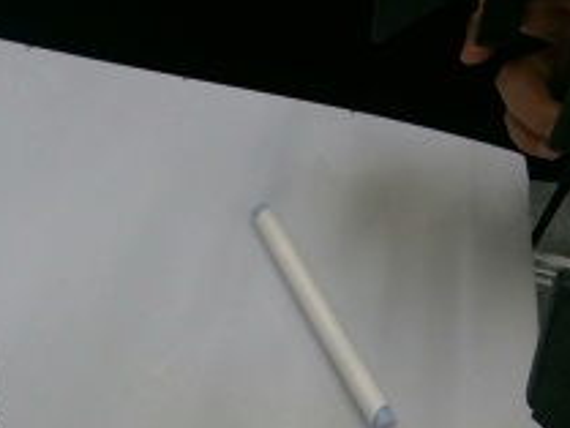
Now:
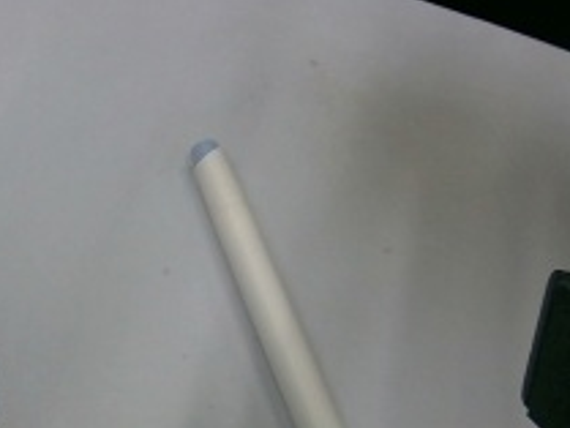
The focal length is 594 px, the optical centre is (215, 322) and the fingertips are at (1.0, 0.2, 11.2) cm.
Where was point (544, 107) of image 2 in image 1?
[469, 180]
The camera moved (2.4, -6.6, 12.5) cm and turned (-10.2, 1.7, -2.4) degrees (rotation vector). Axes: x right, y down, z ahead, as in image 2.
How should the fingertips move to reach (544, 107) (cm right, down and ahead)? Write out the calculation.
Match in image 1: (469, 180)
Lens distortion: small
Corrected for the turn = (469, 180) rotated by (10.2, -1.7, 2.4) degrees = (471, 76)
Disparity in x = 471 − 544 = -73 px
Pixels from centre = 471 − 215 = 256 px
Depth = (focal length × move right − pixels from centre × move ahead) / disparity = (594 × 2.4 − 256 × 12.5) / (-73) = (1425.6 − 3200) / (-73) = -1774.4 / (-73) = 24.3 cm
Right of the camera = (x − centre x) × depth / focal length = (544 − 215) × 24.3 / 594 = 13.5 cm
Down from the camera = (y − centre y) × depth / focal length = (107 − 322) × 24.3 / 594 = -8.8 cm
From the fingertips = (right, down, depth) − fingertips = (13.5, -8.8, 24.3) − (1.0, 0.2, 11.2) = (12.5, -9.0, 13.1) cm
Between the fingers? no
